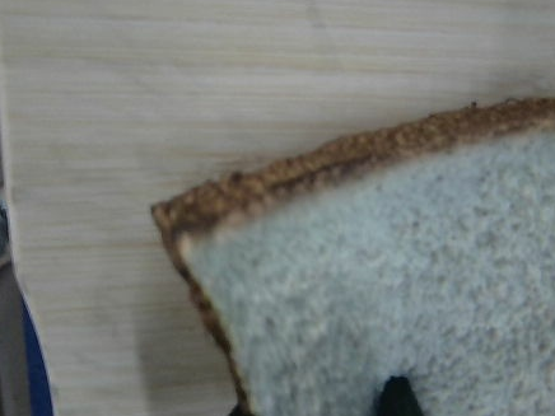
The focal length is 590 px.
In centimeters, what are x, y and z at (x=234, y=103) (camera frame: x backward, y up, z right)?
(-12.5, 2.2, -0.9)

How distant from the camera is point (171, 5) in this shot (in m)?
0.116

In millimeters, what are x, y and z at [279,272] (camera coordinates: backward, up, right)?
(-118, -13, 0)

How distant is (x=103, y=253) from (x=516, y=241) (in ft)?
0.308

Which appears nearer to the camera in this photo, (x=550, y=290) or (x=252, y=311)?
(x=252, y=311)

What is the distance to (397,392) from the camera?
143 millimetres

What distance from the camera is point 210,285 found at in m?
0.115

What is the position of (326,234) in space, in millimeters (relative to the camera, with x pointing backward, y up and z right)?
(-120, -5, 10)

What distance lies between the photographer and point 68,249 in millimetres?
128

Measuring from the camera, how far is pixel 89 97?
0.390 ft

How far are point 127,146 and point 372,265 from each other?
0.188 feet

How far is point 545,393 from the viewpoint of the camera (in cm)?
15.5

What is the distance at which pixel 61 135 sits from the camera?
0.120 meters

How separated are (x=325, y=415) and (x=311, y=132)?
2.50 inches

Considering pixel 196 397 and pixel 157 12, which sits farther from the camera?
pixel 196 397

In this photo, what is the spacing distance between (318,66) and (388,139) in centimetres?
2.2

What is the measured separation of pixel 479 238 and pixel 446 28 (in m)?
0.048

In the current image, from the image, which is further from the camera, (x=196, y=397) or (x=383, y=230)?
(x=196, y=397)

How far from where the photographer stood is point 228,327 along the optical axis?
0.390ft

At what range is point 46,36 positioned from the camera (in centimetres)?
11.4
